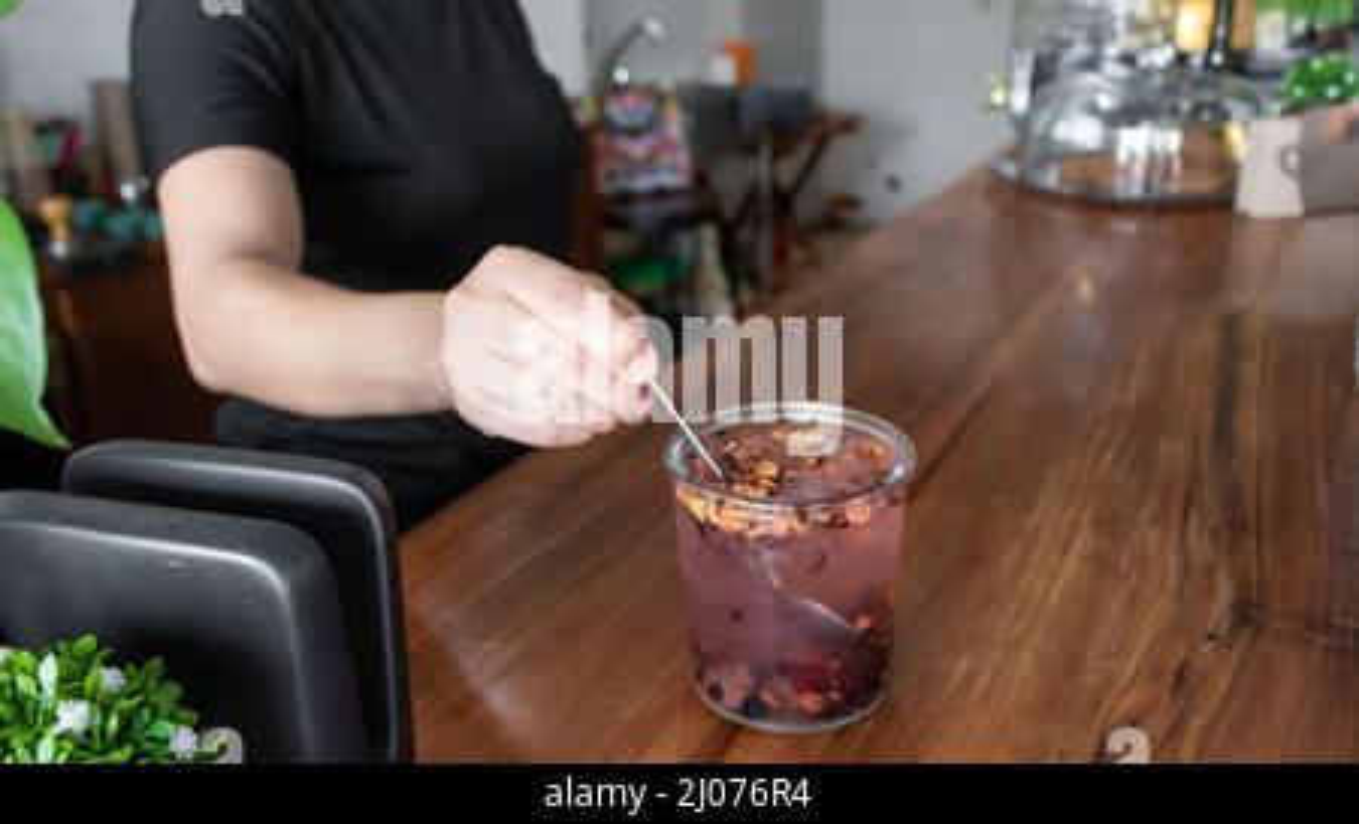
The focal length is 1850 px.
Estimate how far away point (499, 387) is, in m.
0.74
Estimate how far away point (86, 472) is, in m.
0.67
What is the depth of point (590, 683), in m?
0.77
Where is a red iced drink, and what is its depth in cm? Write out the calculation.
Pixel: (792, 562)
Edges: (786, 728), (795, 405)
Size in the image = sqrt((795 - 786)^2 + (728 - 405)^2) = 323 px
Actual size: about 12.5 cm
Depth = focal length * actual size / size in the image = 1850 * 12.5 / 323 = 71.6 cm
